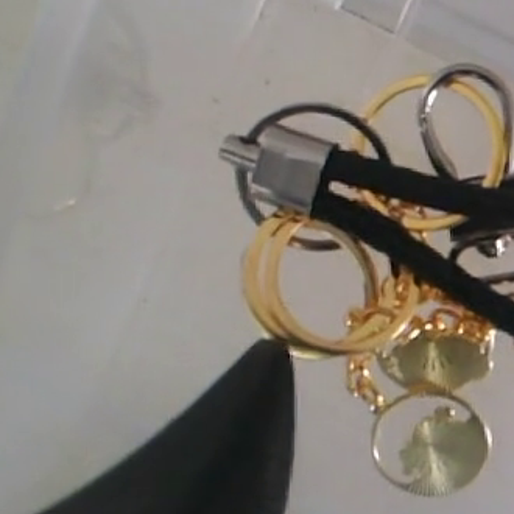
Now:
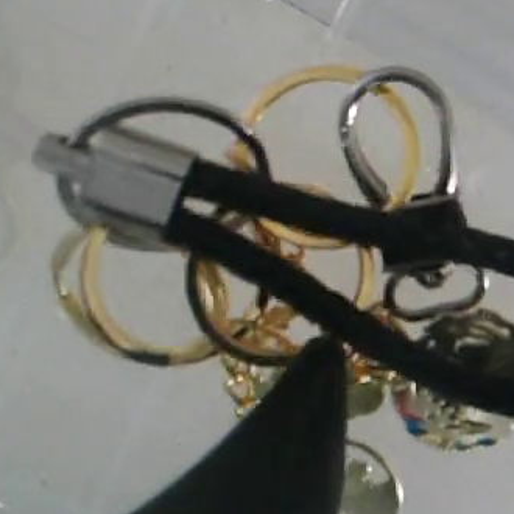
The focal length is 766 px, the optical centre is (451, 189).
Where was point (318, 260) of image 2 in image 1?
hidden
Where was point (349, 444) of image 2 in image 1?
on the gripper
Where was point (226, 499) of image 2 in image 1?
on the gripper
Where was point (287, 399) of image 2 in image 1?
on the gripper
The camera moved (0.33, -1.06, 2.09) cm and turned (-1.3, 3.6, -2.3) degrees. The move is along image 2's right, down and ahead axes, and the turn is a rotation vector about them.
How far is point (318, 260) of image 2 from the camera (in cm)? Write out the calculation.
In image 1: hidden, so can't triangulate
Depth ≈ 28.6 cm
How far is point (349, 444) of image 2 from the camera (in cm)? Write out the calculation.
In image 1: it moves with the camera, so can't triangulate
Depth ≈ 10.2 cm
